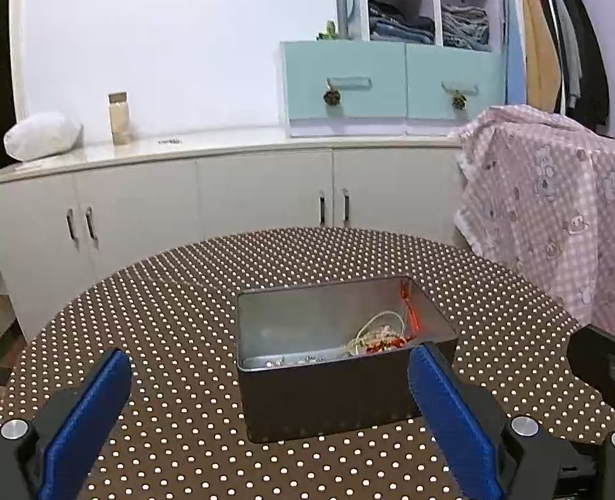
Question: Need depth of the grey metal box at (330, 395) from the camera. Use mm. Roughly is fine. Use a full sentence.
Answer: Measured from the camera, the grey metal box at (330, 395) is 218 millimeters away.

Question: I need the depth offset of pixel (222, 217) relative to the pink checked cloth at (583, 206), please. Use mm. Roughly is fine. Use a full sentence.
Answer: The offset in depth of pixel (222, 217) relative to the pink checked cloth at (583, 206) is 392 millimeters.

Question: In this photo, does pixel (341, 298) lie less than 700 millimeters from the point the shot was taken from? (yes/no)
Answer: Yes.

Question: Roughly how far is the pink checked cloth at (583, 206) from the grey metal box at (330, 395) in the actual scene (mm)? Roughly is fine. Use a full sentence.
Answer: The actual distance between the pink checked cloth at (583, 206) and the grey metal box at (330, 395) is close to 763 millimeters.

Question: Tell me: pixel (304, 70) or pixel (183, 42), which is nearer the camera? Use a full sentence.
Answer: Of pixel (304, 70) and pixel (183, 42), the lower depth value goes to pixel (304, 70).

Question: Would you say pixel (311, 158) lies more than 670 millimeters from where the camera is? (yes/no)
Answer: Yes.

